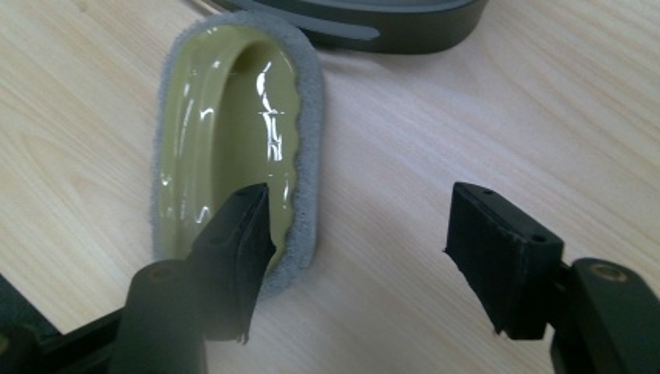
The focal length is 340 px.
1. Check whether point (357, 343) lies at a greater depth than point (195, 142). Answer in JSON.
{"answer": true}
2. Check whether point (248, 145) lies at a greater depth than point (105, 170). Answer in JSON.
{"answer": false}
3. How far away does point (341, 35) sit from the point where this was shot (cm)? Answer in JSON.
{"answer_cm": 15.5}
